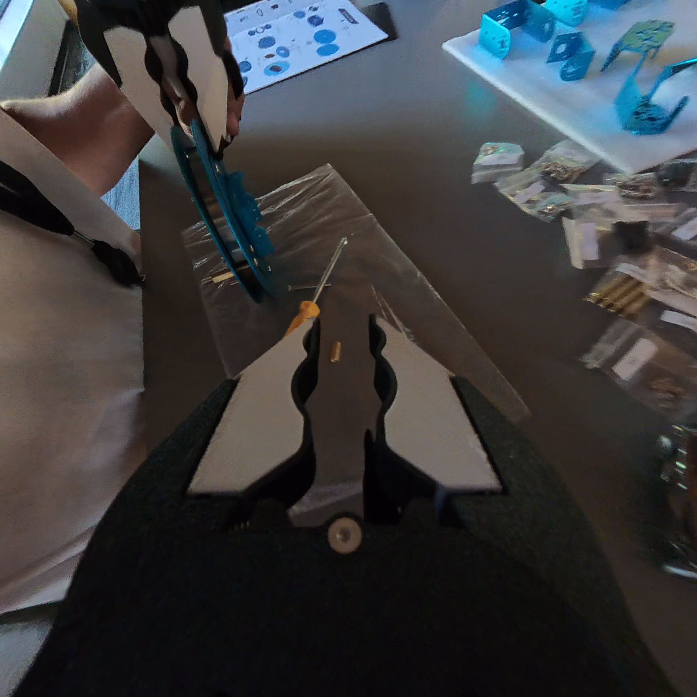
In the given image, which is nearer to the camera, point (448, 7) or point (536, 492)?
point (536, 492)

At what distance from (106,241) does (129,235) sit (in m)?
0.04

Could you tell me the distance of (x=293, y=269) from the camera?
0.27 meters

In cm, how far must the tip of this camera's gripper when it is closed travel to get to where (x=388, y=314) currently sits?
8.6

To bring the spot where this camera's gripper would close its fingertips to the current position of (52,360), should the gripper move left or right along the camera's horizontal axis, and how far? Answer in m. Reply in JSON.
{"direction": "left", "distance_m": 0.186}

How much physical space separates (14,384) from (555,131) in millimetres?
476

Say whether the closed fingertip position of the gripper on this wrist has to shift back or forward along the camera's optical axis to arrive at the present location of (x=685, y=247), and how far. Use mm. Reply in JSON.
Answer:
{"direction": "forward", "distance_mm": 63}

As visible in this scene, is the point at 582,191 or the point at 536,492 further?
the point at 582,191

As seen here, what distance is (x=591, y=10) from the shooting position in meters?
0.37

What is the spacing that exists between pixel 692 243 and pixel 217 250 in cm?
39.2

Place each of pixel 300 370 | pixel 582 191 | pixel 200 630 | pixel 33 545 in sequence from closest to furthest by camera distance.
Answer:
pixel 200 630 → pixel 300 370 → pixel 33 545 → pixel 582 191

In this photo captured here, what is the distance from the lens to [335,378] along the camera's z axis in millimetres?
214

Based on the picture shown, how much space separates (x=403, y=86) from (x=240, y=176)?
0.30 metres

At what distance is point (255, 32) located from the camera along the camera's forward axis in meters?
0.49

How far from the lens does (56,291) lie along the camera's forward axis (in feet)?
0.67

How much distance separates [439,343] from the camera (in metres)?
0.21

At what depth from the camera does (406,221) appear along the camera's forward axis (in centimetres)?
27.0

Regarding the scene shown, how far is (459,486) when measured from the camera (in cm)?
6.3

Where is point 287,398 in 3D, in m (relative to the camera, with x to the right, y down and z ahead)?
(-0.018, 0.015, 0.086)

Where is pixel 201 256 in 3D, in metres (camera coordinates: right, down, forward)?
(-0.146, -0.091, 0.290)

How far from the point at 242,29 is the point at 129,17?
17.63 inches

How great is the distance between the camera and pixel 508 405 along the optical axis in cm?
18.9

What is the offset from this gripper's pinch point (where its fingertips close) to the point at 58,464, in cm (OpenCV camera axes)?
(-17.0, 8.3, 2.0)

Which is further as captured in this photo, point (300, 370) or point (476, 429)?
point (300, 370)

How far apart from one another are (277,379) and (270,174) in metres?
0.32

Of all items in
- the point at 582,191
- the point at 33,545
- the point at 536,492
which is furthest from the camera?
the point at 582,191

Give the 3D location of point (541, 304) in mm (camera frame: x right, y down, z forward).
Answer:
(142, -32, 215)
